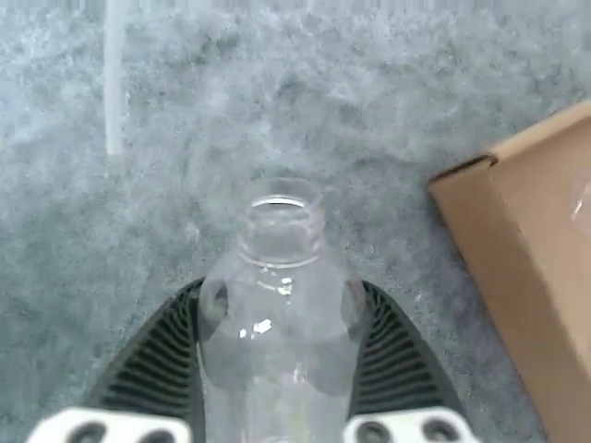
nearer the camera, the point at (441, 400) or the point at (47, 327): point at (441, 400)
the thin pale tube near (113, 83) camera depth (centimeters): 17.6
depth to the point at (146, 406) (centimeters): 8.2
